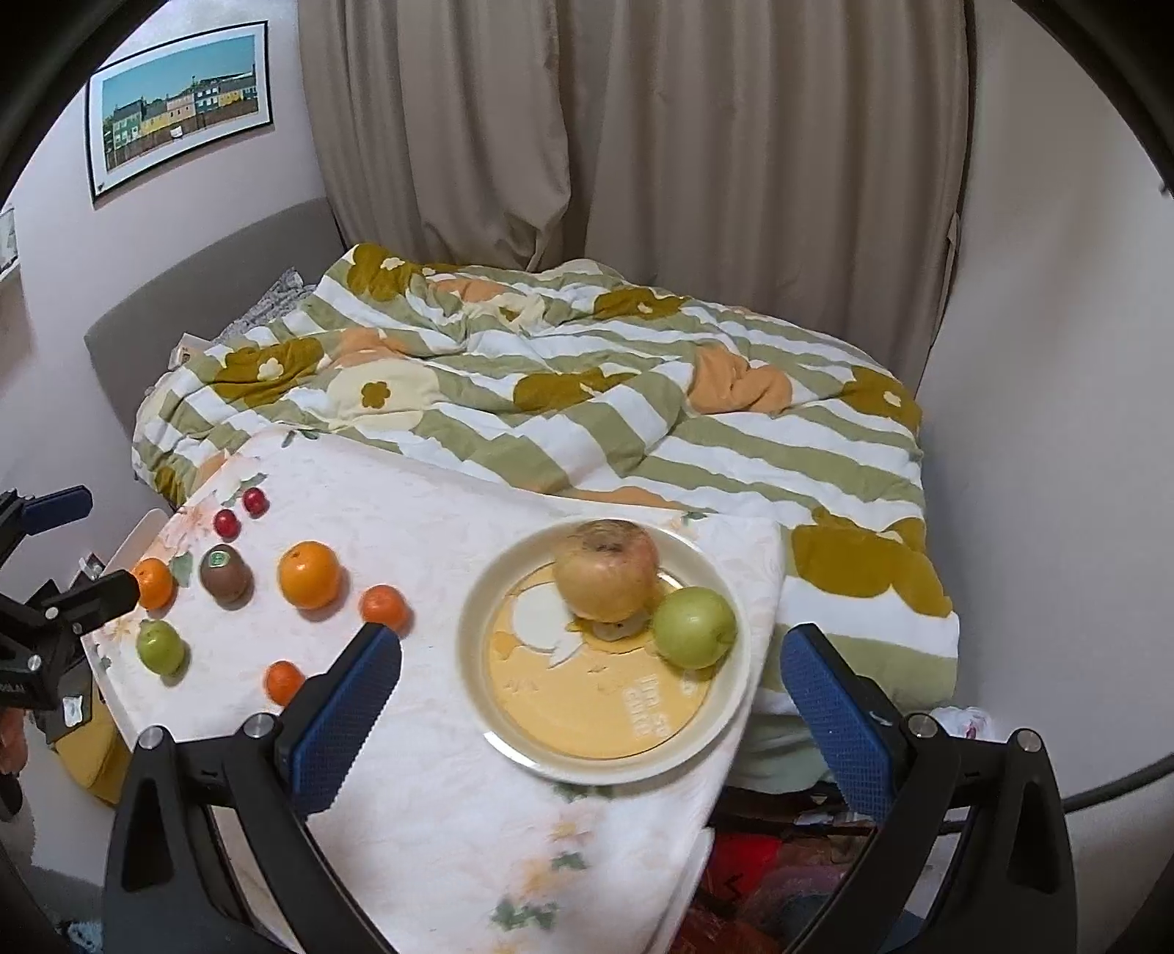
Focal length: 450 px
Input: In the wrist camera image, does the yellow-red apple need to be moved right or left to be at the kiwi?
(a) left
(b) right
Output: (a) left
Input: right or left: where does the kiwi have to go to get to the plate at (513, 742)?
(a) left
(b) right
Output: (b) right
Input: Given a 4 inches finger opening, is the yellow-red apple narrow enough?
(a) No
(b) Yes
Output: (b) Yes
